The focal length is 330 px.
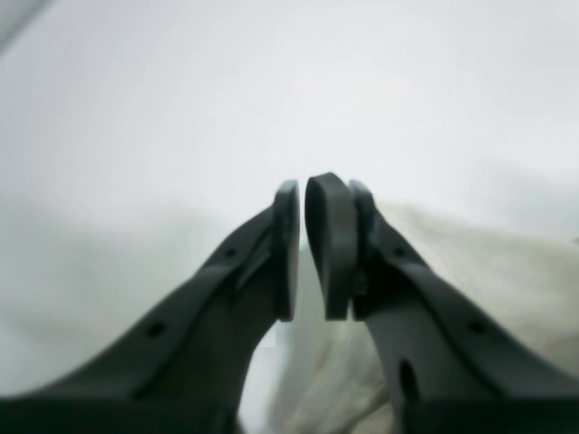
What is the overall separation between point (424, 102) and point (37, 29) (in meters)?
0.443

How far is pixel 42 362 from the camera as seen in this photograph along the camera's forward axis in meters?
0.307

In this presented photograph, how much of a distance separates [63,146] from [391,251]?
37.7cm

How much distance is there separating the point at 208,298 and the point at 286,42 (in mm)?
282

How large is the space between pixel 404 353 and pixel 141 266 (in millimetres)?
262

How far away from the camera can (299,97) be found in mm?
279

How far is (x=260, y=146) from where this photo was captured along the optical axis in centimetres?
28.0

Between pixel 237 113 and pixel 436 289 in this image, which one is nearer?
pixel 436 289

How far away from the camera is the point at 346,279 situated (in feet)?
0.288

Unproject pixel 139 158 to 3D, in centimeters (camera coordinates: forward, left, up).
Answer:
(31.5, 13.6, 5.4)

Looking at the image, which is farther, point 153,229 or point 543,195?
point 153,229

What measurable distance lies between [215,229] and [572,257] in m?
0.260

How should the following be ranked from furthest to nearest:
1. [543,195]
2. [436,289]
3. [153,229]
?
[153,229]
[543,195]
[436,289]

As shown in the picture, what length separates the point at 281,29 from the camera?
11.75 inches

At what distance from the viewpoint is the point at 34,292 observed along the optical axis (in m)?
0.325

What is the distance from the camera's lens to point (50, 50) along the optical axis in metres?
0.388

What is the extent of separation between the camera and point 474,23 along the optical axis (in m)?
0.242

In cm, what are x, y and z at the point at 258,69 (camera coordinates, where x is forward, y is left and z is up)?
(29.7, 2.7, 13.1)

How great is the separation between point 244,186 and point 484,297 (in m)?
0.198

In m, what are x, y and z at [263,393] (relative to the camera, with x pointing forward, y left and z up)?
(0.242, 0.018, -0.130)

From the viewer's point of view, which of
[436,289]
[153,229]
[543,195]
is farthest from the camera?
[153,229]

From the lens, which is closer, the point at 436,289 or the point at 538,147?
the point at 436,289

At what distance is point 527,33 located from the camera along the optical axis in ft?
0.753
